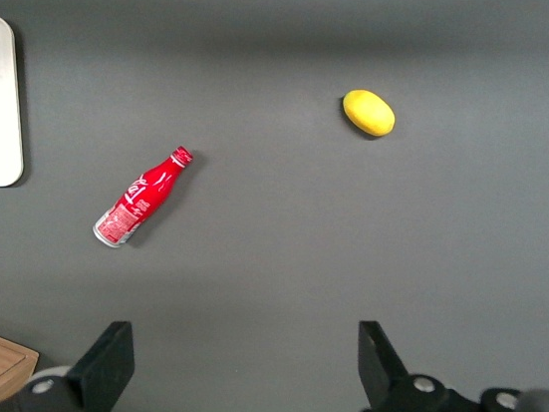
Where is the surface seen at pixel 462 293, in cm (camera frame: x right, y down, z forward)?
(29.2, 13.6, 62.7)

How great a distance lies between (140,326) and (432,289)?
0.463 m

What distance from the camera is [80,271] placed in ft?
1.979

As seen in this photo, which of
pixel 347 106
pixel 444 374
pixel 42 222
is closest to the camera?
pixel 347 106

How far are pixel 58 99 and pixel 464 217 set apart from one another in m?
0.626

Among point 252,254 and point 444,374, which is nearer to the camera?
point 252,254

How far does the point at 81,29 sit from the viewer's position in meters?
0.554

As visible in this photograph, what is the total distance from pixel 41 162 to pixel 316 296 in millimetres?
460

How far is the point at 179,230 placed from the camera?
59.8cm

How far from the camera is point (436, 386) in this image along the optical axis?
105 millimetres

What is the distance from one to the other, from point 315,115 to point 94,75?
1.067 feet

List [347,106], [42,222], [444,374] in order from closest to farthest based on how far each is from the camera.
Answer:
1. [347,106]
2. [42,222]
3. [444,374]

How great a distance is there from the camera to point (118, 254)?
0.601 metres

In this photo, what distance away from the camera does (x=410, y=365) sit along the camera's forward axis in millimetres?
668

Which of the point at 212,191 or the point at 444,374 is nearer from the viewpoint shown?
the point at 212,191

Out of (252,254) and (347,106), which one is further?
(252,254)

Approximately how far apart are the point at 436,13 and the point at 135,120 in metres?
0.461

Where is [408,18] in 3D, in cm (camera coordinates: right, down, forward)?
(19.1, -26.8, 56.4)

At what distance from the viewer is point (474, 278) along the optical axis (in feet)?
2.045

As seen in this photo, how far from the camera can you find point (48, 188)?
22.97 inches

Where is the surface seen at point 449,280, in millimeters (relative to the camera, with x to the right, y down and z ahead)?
(271, 115, 622)

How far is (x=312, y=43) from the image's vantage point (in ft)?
1.857

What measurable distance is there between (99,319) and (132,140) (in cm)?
29.0
